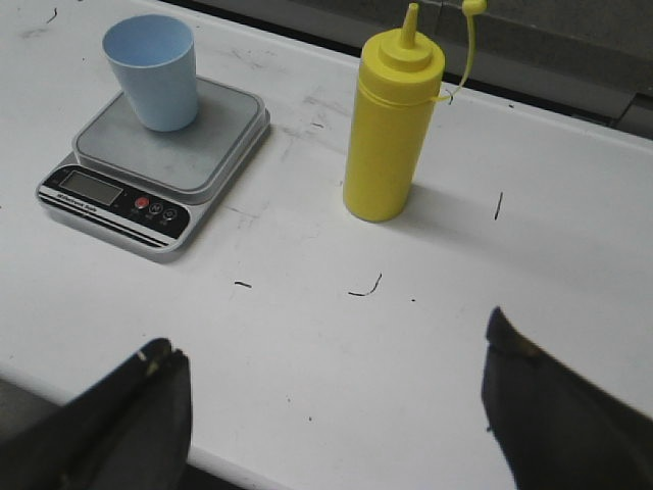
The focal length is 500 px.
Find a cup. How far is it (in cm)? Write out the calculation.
Position in the image: (148, 48)
Endpoints: (122, 89), (194, 53)
Apparent size = √((194 − 122)² + (89 − 53)²) = 80 px
True size ≈ 7.0 cm
Distance = focal length × true size ÷ apparent size = 500 × 7.0 ÷ 80 = 43.8 cm
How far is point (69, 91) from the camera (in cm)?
55.9
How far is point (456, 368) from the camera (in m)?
0.40
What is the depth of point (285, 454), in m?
0.36
